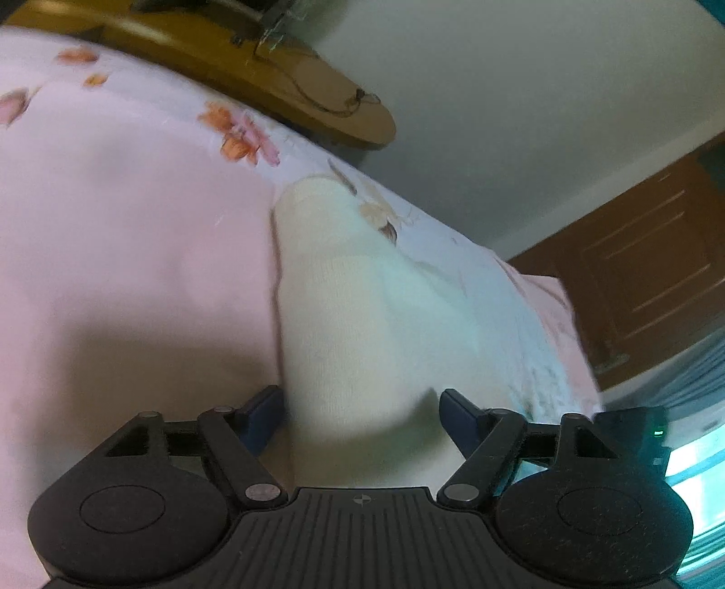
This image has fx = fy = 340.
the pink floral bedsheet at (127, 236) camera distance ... 131 mm
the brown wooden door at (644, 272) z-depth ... 1180 mm
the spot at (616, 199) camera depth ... 1287 mm
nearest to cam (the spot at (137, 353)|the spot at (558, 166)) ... the spot at (137, 353)
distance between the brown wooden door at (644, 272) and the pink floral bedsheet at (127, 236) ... 1795 mm
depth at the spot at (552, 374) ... 581 mm
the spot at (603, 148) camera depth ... 1154 mm
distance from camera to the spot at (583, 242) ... 1433 mm
